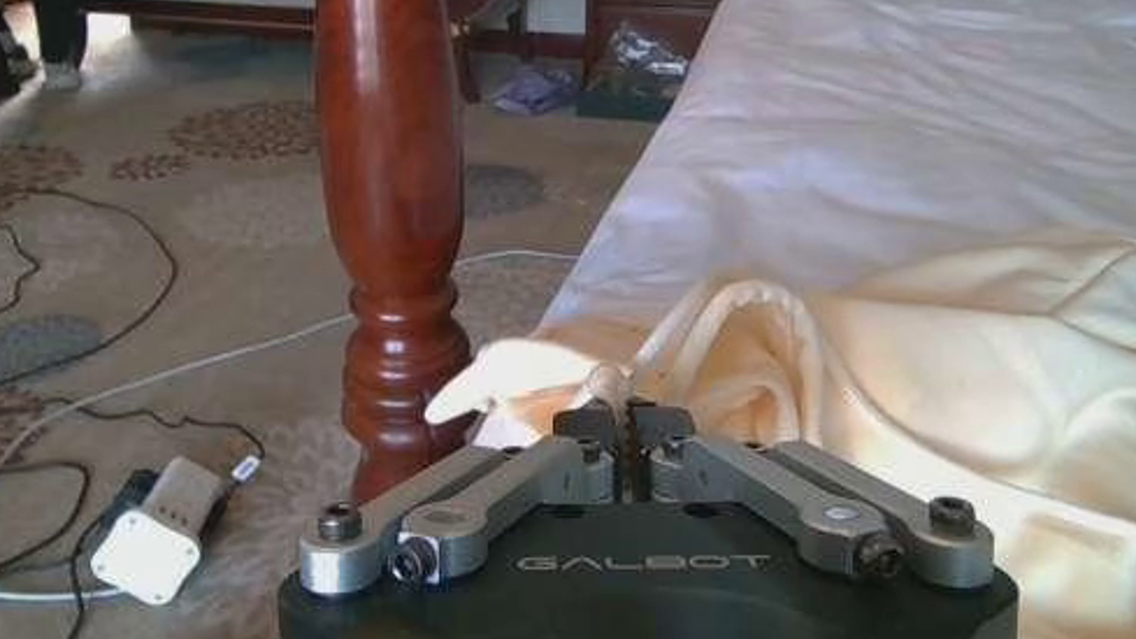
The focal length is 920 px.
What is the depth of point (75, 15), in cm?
312.1
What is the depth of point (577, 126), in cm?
280.4
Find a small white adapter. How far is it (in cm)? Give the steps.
Location: (161, 528)
Edges: (127, 593), (196, 464)
Size in pixels = sqrt((196 - 127)^2 + (593 - 464)^2) = 146 px
Real size ≈ 17.4 cm
Distance from the camera = focal length * real size / size in pixels = 920 * 17.4 / 146 = 109.6 cm
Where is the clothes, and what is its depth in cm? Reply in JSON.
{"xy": [932, 389], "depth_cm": 26.9}
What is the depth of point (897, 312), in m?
0.28
